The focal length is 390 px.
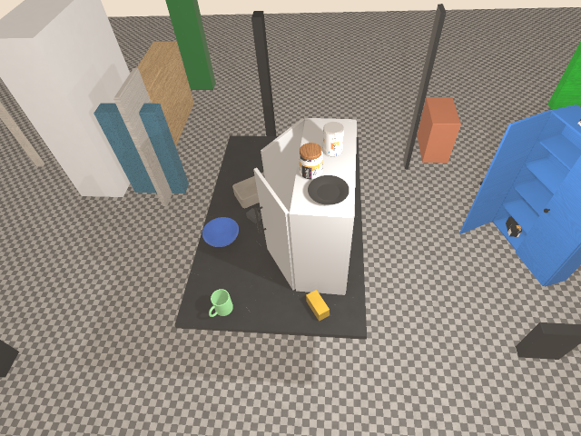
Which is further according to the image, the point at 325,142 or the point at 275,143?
the point at 275,143

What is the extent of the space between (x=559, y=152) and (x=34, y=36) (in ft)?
10.08

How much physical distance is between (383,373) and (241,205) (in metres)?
1.25

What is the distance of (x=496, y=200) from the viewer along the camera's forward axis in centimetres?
263.8

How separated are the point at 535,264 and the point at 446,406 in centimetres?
112.5

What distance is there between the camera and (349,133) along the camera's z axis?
5.030ft

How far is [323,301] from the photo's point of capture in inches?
62.01

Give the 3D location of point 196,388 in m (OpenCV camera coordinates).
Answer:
(-0.538, 0.975, 2.216)

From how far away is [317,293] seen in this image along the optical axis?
5.242 ft

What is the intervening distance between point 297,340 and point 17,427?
1.62 meters

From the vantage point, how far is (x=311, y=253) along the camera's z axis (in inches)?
56.80

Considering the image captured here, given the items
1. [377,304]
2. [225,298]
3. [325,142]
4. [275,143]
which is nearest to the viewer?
[325,142]

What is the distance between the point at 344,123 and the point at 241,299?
0.85m

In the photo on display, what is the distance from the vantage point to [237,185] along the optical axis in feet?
6.67

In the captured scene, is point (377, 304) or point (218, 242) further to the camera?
point (377, 304)

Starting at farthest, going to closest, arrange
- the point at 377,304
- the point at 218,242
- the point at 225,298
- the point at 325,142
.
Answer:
the point at 377,304 > the point at 218,242 > the point at 225,298 > the point at 325,142

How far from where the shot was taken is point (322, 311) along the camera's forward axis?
60.91 inches

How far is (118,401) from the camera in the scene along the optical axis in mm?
2192

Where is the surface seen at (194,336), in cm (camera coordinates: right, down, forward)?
(-59.8, 74.0, 241.7)

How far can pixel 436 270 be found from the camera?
8.617 ft

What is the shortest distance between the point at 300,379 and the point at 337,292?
846 mm

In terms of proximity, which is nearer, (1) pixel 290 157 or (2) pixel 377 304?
(1) pixel 290 157

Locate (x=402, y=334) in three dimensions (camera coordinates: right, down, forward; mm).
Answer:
(682, 709, 2352)
